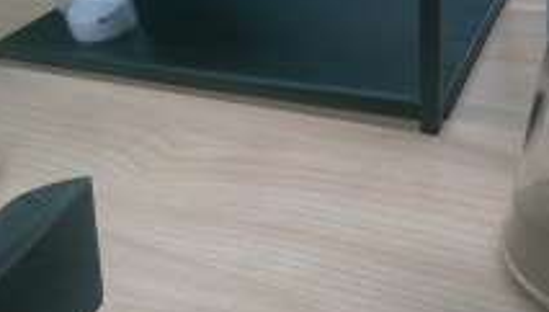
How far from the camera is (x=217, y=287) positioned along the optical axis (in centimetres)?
23.0

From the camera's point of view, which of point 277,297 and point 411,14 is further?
point 411,14

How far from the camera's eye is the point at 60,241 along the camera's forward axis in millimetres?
80

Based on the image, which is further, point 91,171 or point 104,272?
point 91,171

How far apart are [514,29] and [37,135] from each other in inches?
12.74

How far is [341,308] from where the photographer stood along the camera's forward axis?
211 mm

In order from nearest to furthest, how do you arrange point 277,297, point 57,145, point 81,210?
point 81,210 → point 277,297 → point 57,145

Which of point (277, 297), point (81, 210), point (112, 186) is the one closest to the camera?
point (81, 210)

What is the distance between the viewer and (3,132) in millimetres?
372

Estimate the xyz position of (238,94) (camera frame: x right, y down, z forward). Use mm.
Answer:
(-23, -40, 366)

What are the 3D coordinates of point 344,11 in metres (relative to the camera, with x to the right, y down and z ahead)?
(0.054, -0.111, 0.432)

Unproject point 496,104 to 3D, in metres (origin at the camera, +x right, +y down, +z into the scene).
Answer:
(0.123, -0.029, 0.308)

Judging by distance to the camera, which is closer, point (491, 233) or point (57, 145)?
point (491, 233)

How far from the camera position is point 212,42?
416 mm

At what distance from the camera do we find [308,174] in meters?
0.28

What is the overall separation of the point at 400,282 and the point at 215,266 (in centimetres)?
7.8

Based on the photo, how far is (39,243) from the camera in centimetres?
7.5

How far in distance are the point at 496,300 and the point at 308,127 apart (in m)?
0.15

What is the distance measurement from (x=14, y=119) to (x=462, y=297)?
316 millimetres

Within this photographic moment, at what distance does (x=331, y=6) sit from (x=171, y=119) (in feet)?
0.56

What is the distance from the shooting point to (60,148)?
1.127 feet

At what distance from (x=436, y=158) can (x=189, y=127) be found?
147 mm

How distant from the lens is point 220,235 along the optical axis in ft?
0.84
